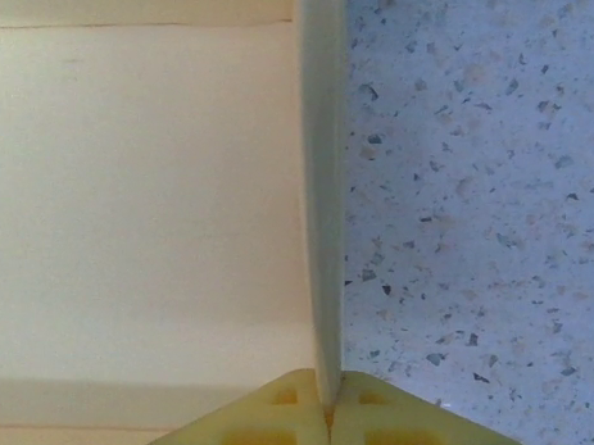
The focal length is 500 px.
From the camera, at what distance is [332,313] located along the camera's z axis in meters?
0.081

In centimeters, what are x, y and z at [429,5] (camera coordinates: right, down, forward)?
(2.9, -4.7, 10.6)

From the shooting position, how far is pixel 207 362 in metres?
0.123

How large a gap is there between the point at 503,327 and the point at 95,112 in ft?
0.347

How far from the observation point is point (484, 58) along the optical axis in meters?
0.107

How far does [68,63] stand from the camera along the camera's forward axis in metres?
0.110

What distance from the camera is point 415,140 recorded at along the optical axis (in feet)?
0.367

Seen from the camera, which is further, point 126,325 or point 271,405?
point 126,325

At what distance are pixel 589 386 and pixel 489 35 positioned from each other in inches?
3.41

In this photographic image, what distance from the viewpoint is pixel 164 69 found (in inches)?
4.27

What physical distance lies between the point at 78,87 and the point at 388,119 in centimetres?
6.8

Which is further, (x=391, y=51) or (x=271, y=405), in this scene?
(x=391, y=51)

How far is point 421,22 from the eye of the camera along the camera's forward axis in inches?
4.22

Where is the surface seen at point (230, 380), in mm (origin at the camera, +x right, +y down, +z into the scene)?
(-16, 38, 124)

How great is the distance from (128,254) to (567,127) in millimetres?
103

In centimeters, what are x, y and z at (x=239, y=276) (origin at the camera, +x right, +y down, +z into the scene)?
(-1.3, 1.2, 11.7)

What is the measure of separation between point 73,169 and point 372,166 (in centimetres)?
6.7

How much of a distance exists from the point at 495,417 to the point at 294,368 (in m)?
0.051

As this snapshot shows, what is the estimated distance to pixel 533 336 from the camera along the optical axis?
0.384 feet

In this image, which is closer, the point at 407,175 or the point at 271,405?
the point at 271,405

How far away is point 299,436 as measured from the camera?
7.0 cm
